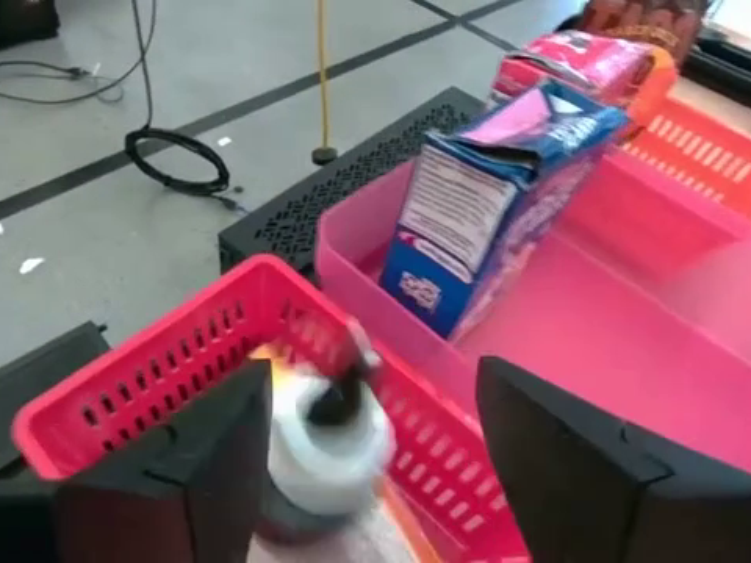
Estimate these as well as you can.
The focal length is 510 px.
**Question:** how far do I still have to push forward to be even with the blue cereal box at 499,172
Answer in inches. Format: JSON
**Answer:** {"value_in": 3}

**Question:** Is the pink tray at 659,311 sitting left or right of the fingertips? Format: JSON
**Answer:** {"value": "right"}

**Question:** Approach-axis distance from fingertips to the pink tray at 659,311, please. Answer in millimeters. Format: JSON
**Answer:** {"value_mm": 180}

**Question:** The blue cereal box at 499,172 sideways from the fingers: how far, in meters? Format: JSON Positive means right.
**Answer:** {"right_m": 0.05}

